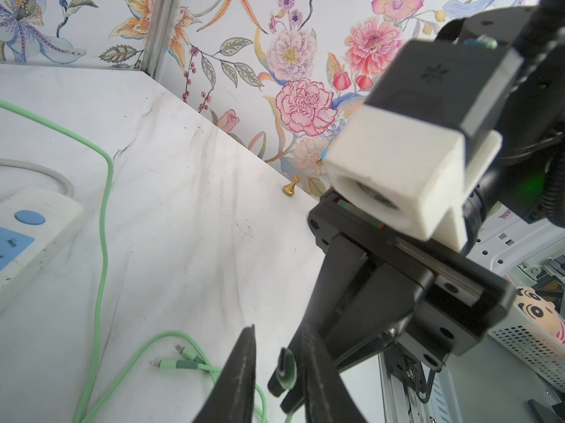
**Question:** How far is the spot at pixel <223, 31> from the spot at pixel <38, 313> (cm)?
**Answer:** about 64.5 cm

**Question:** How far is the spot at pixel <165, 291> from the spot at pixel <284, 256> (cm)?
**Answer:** about 19.7 cm

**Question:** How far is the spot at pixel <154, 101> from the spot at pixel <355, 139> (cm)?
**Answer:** about 59.0 cm

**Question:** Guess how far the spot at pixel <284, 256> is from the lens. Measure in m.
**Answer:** about 0.404 m

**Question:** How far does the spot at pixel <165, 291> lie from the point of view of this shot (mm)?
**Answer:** about 256 mm

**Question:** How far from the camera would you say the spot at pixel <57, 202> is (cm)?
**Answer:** about 22.8 cm

